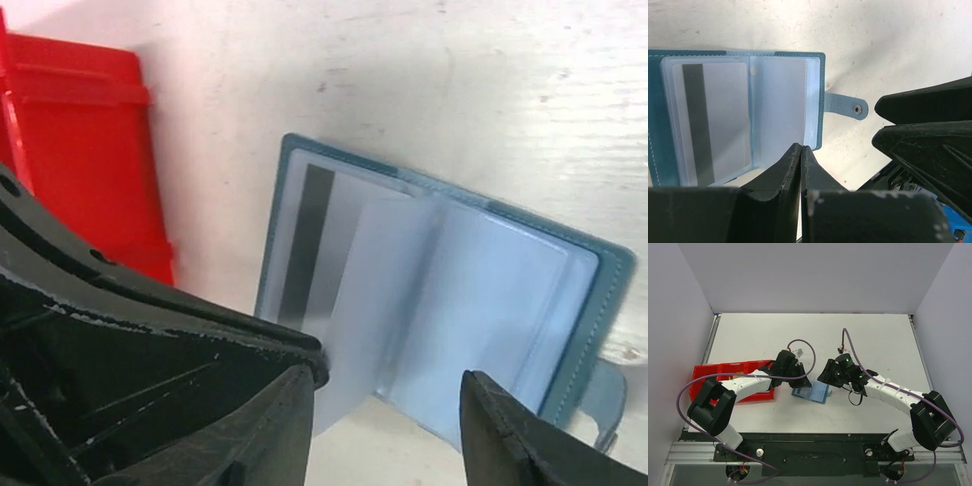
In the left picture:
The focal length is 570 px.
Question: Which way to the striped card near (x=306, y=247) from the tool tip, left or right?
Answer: Hmm, left.

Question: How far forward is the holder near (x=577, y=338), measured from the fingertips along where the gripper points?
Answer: 4.6 cm from the fingertips.

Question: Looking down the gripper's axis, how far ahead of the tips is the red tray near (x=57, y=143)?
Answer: Close to 16.3 cm.

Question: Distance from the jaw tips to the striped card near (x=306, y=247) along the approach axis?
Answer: 11.3 cm ahead.

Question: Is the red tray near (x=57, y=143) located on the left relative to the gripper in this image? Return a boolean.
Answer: True

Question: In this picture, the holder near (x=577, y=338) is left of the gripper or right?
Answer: Confirmed: right.

